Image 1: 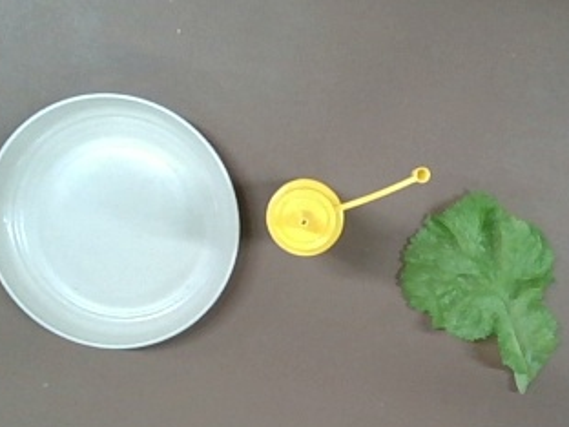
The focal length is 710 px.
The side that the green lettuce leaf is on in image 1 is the right.
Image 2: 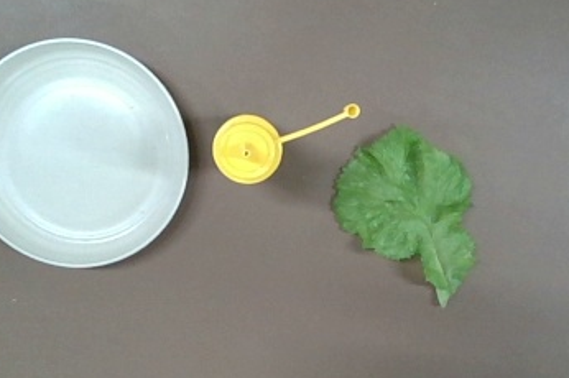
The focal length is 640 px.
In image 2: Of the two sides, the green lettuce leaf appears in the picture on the right.
